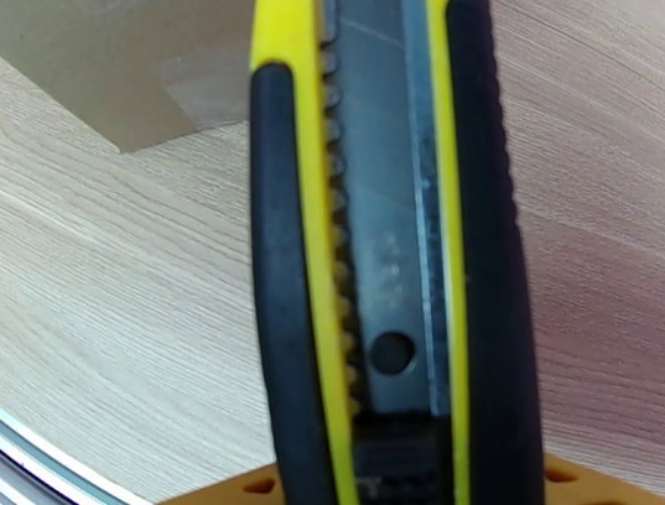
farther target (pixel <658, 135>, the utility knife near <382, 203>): pixel <658, 135>
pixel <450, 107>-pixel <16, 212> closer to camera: pixel <450, 107>
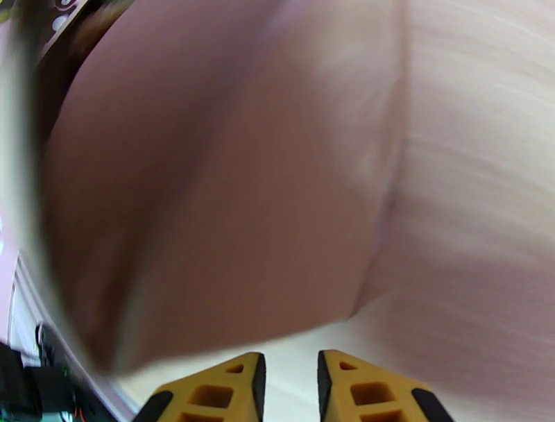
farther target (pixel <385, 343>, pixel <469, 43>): pixel <469, 43>
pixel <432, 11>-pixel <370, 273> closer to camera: pixel <370, 273>
